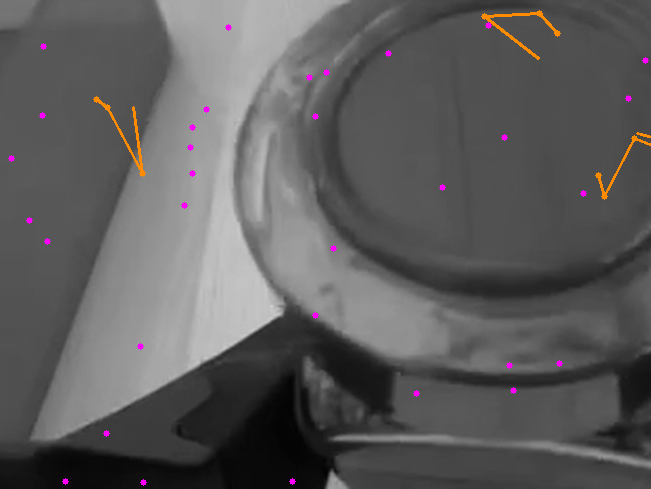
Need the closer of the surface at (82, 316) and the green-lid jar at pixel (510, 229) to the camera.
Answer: The green-lid jar at pixel (510, 229)
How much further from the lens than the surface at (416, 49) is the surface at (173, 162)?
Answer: About 5.7 in
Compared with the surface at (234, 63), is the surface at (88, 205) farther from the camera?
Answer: Nope
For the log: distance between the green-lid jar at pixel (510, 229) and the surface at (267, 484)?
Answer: About 1.5 in
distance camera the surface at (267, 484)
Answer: About 2.8 in
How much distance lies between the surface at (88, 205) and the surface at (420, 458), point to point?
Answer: About 5.5 in
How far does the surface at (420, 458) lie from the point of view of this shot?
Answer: About 2.8 in
